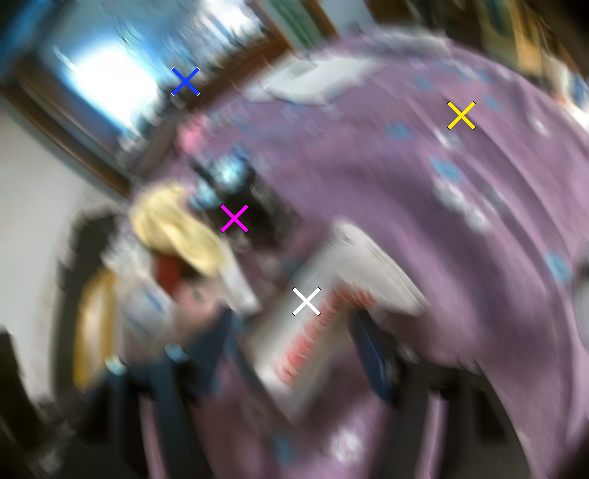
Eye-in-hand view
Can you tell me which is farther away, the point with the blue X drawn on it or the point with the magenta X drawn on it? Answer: point with the blue X drawn on it
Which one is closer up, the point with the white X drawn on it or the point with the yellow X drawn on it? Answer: point with the white X drawn on it
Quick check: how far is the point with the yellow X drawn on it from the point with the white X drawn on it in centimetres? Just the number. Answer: 21.2
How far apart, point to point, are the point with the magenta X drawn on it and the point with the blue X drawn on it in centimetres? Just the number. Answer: 119.4
